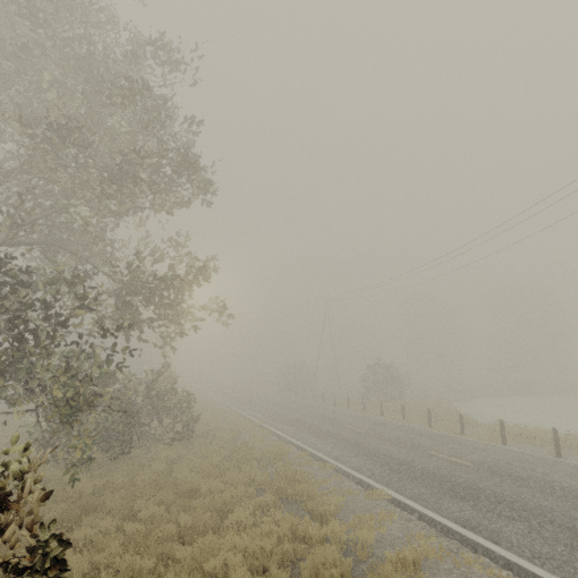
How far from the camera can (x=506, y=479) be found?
1206cm

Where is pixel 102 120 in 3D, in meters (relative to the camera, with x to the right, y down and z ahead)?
(-5.43, -4.90, 11.99)

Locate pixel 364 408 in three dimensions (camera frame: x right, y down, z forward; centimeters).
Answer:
(532, 834, 3022)

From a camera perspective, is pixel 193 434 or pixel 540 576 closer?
pixel 540 576

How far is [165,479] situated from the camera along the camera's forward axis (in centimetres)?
1240

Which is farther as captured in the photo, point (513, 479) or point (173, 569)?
point (513, 479)

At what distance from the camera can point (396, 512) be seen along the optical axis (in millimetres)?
10431

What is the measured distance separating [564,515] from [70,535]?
1075cm

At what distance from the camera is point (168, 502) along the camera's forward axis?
35.1 feet

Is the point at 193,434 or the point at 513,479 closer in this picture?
the point at 513,479

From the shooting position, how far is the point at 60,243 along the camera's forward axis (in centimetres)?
1339

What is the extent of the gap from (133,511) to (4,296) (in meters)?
5.90

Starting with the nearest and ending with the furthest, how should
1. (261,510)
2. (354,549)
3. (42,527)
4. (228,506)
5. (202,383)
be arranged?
(42,527) < (354,549) < (228,506) < (261,510) < (202,383)

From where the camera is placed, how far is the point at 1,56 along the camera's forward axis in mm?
12429

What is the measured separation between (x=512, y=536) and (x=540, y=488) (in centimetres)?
341

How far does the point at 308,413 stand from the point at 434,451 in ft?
44.1

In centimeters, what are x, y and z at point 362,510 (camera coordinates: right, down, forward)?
(180, 545, 1073)

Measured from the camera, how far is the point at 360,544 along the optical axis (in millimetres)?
8128

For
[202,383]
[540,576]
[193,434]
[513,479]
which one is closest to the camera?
[540,576]

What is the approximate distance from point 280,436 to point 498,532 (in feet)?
43.8

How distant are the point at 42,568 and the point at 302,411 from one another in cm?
2682

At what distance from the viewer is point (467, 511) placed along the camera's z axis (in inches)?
389
